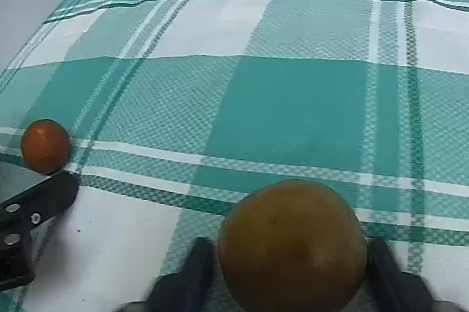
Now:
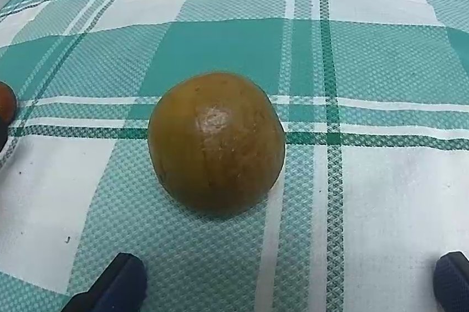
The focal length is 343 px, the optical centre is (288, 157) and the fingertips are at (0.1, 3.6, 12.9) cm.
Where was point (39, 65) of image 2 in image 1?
[94, 94]
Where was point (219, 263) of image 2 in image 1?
out of view
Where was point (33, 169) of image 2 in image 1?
[92, 230]
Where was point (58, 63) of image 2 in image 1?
[115, 96]
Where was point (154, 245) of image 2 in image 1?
out of view
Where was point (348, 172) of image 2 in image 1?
[427, 277]
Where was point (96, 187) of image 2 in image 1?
[161, 266]
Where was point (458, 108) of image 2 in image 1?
out of view
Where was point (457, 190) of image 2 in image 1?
out of view
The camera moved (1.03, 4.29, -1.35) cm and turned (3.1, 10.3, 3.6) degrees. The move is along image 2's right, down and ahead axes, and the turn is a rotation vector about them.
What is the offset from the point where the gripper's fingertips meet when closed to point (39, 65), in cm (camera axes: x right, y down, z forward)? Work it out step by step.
In image 1: (94, 94)
Lens distortion: too large to triangulate
Depth ≈ 19.0 cm
Right of the camera ≈ -17.7 cm
Down from the camera ≈ -6.6 cm
From the fingertips = (right, down, depth) - fingertips = (-17.7, -6.6, 19.0) - (0.1, 3.6, 12.9) = (-17.8, -10.2, 6.1) cm
Would the fingertips close on that exact spot? no
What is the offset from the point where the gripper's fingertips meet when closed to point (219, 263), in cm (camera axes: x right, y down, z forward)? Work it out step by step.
In image 1: out of view, so can't triangulate
Depth ≈ 11.2 cm
Right of the camera ≈ -2.4 cm
Down from the camera ≈ 3.7 cm
From the fingertips = (right, down, depth) - fingertips = (-2.4, 3.7, 11.2) - (0.1, 3.6, 12.9) = (-2.5, 0.1, -1.7) cm
Would the fingertips close on that exact spot? maybe
